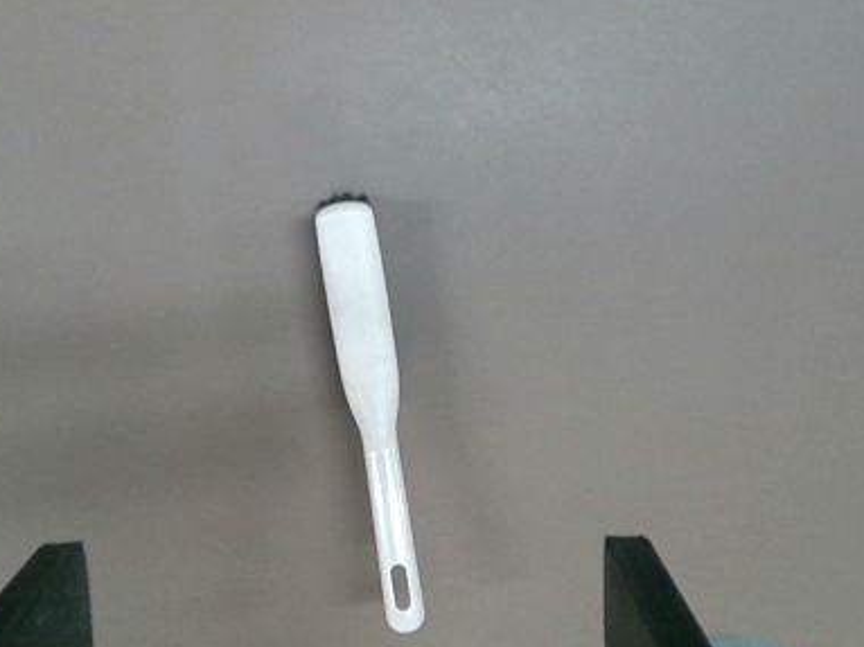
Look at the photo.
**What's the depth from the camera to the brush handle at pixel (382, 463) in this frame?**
The depth is 58.6 cm.

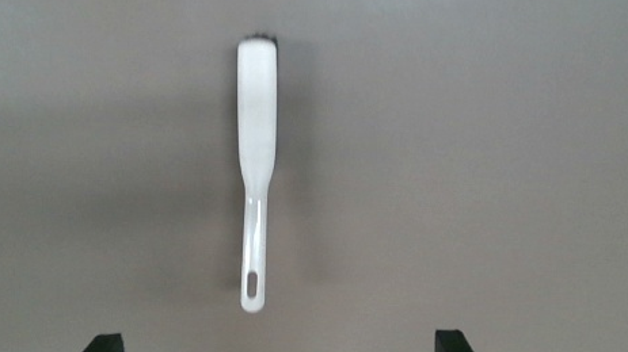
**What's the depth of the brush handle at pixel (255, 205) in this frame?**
The depth is 56.2 cm.

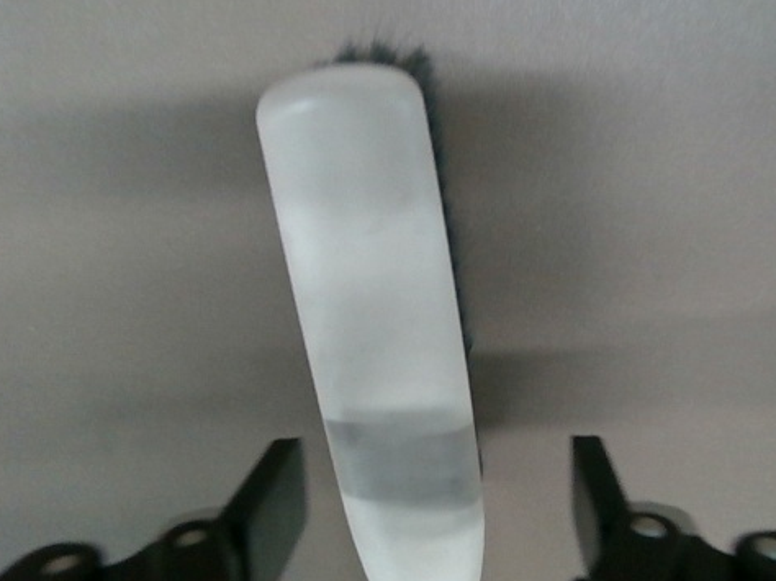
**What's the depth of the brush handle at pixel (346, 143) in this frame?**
The depth is 14.9 cm.

